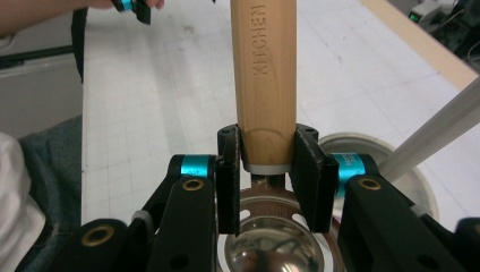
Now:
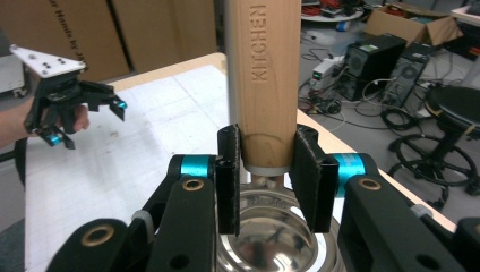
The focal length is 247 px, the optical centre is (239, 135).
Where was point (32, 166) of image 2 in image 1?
[91, 49]
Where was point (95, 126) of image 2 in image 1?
[166, 14]
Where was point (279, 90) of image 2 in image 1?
moved
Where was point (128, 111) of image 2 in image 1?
[206, 4]
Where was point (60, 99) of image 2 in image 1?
out of view
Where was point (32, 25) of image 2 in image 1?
out of view
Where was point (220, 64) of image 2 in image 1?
out of view
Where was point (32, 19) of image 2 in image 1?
out of view
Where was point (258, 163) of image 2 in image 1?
moved
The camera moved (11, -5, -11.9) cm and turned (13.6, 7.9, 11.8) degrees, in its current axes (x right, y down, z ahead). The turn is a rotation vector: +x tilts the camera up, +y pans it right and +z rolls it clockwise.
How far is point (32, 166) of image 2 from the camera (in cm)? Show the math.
Same point in image 1: (91, 49)
Lens distortion: small
With the camera's turn undone = (91, 49) rotated by (-13.6, -7.9, -11.8) degrees = (38, 142)
Parallax in y = 142 - 166 = -24 px
Pixels from centre = 142 - 135 = 7 px
Depth = (focal length * move down - pixels from centre * move ahead) / parallax = (247 * (-5) - 7 * (-11.9)) / (-24) = (-1235 - (-83.3)) / (-24) = -1151.7 / (-24) = 48.0 cm
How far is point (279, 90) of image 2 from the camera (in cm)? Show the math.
Same point in image 1: it moved, so can't triangulate
Depth ~ 9.3 cm
